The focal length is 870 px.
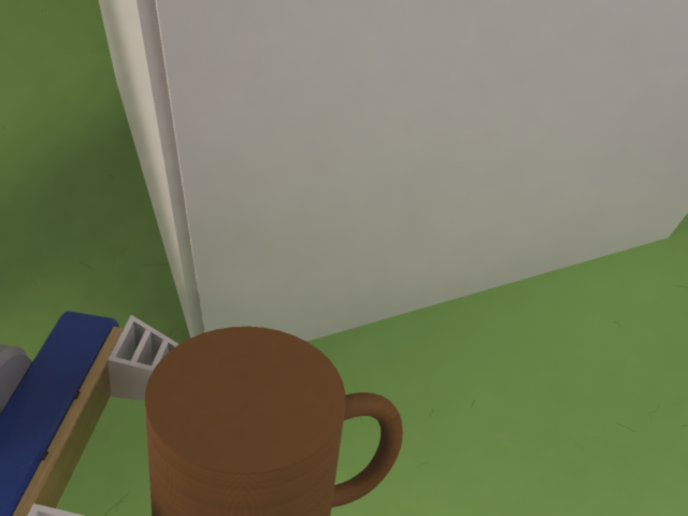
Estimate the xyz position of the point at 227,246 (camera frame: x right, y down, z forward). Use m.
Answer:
(-0.058, -0.006, 0.432)

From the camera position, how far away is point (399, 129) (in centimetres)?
39.6

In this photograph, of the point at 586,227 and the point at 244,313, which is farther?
the point at 586,227

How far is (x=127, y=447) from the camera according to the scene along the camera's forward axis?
52.2 cm

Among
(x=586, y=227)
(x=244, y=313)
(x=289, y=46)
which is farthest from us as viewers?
(x=586, y=227)

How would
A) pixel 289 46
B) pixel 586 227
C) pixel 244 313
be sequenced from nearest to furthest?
1. pixel 289 46
2. pixel 244 313
3. pixel 586 227

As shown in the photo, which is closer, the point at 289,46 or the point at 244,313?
the point at 289,46

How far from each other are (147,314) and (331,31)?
297mm

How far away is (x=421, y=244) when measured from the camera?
19.81 inches

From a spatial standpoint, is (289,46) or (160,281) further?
(160,281)

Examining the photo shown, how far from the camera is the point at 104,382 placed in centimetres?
39.3

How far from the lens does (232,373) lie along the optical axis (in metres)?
0.340

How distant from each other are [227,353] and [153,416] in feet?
0.141

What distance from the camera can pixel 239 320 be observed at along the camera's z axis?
0.507 metres

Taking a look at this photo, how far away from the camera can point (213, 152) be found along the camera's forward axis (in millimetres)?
364

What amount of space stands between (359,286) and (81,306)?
186 millimetres

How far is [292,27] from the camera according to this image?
317 millimetres

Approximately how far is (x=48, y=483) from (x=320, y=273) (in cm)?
19.8

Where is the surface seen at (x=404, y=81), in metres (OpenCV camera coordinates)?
(0.026, -0.075, 0.367)

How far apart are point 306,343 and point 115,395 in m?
0.107

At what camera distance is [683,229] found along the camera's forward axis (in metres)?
0.634

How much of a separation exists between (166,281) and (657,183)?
32.3cm

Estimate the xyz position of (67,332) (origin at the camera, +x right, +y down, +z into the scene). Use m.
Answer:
(-0.128, 0.035, 0.402)
